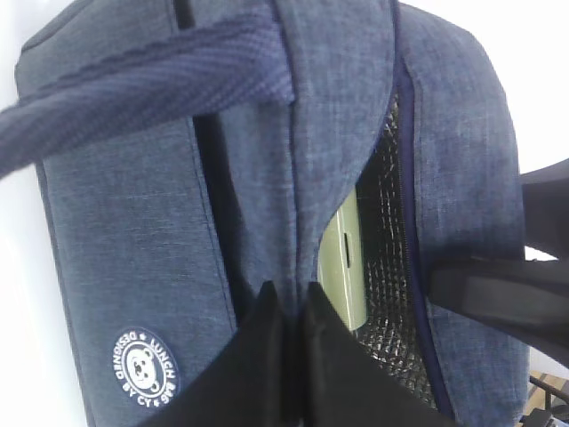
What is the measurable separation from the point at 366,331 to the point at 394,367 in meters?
0.024

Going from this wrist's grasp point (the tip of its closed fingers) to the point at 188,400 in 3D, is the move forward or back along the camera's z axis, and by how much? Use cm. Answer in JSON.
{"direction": "back", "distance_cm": 5.3}

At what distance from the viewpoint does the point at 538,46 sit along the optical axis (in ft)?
2.094

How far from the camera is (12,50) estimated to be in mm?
219

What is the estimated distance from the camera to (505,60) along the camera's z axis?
1.869 ft

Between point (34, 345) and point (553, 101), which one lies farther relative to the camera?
point (553, 101)

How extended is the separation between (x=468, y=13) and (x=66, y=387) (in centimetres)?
51.9

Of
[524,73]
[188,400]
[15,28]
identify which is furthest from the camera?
[524,73]

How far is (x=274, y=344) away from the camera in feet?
0.277

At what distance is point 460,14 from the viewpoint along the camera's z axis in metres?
0.489

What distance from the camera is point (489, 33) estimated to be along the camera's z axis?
0.534 metres

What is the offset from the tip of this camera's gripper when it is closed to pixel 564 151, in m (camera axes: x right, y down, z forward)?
(0.467, -0.115, 0.622)

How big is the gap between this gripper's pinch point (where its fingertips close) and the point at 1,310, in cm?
17.7

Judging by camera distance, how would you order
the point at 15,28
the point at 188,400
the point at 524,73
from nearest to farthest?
the point at 188,400, the point at 15,28, the point at 524,73

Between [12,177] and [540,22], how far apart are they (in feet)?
2.303

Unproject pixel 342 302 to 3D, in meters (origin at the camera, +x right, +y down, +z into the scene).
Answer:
(0.031, 0.055, 0.232)

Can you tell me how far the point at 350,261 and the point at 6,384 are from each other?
0.614 ft

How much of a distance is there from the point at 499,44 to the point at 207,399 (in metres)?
0.606

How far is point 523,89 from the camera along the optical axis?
0.613 m

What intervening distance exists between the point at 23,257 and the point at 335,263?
16.0cm

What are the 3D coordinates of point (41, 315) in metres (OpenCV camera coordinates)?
(-0.128, 0.061, 0.233)

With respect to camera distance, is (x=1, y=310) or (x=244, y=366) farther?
(x=1, y=310)

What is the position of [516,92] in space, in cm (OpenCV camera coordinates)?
(31.7, -14.6, 60.2)

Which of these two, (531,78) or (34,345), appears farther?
(531,78)

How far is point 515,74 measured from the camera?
1.944 feet

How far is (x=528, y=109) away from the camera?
2.068 ft

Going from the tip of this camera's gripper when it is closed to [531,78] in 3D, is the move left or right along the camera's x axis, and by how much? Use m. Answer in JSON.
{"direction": "right", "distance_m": 0.349}
